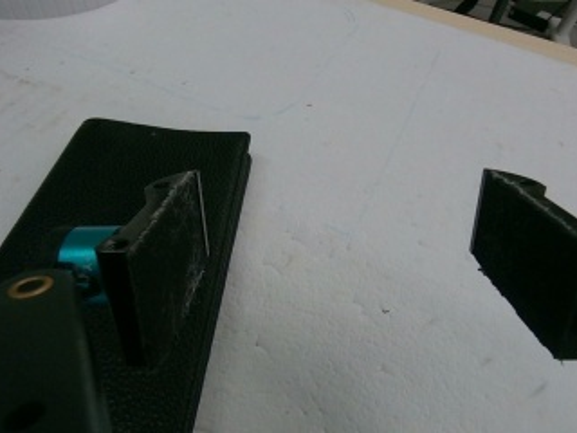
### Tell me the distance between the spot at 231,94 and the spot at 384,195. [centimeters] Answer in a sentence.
The Euclidean distance from the spot at 231,94 to the spot at 384,195 measures 12.4cm.

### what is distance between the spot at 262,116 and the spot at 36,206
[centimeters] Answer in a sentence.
distance from the spot at 262,116 to the spot at 36,206 is roughly 13.2cm

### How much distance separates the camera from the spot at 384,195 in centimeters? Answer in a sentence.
The spot at 384,195 is at a depth of 21.3cm.

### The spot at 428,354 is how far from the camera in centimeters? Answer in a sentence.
The range from the camera to the spot at 428,354 is 16.2cm.

